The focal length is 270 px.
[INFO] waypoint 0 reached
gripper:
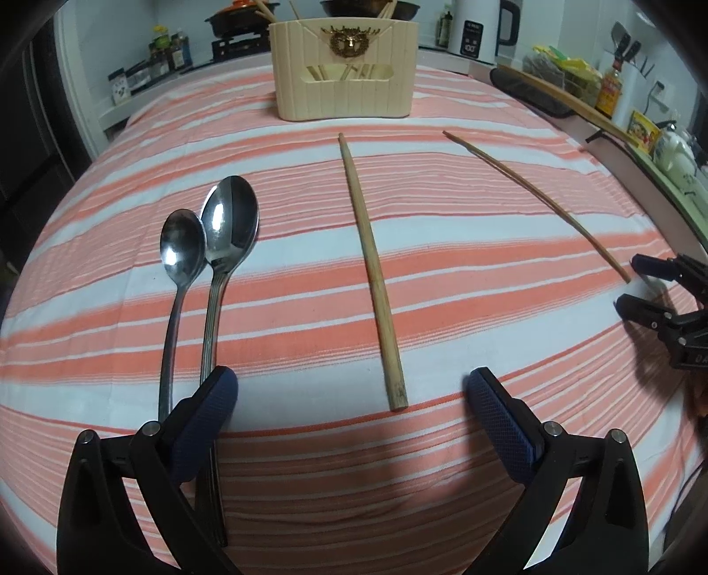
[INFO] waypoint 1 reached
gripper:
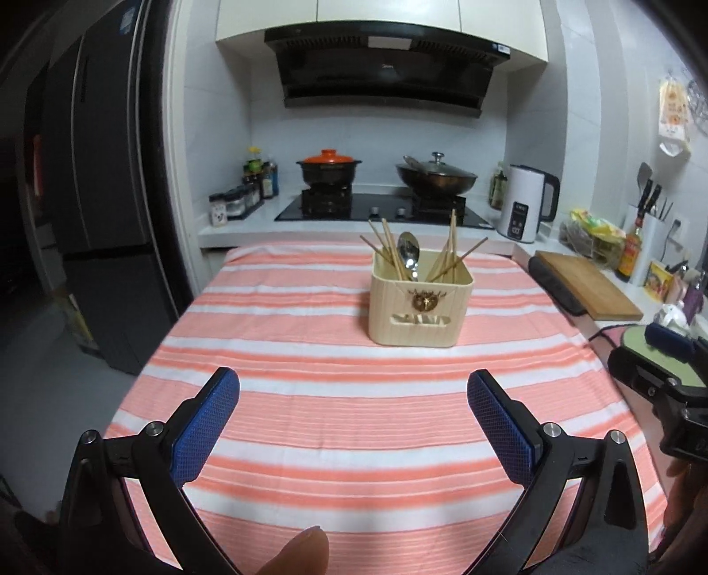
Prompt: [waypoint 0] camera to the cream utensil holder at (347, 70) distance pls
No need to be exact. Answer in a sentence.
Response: The camera is separated from the cream utensil holder at (347, 70) by 216 mm.

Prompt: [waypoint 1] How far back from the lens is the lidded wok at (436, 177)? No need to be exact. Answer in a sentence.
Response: The lidded wok at (436, 177) sits 832 mm from the camera.

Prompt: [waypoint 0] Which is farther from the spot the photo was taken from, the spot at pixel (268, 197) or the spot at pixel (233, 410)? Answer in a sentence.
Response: Measured from the camera, the farther of the spot at pixel (268, 197) and the spot at pixel (233, 410) is the spot at pixel (268, 197).

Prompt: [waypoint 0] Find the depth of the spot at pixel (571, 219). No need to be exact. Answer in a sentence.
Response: Looking through the camera, the spot at pixel (571, 219) is about 176 mm away.

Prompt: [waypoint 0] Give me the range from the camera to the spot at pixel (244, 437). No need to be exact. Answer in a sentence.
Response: The camera is separated from the spot at pixel (244, 437) by 94 mm.

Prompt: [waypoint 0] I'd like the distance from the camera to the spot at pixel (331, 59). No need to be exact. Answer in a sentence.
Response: The estimated depth of the spot at pixel (331, 59) from the camera is 203 mm.

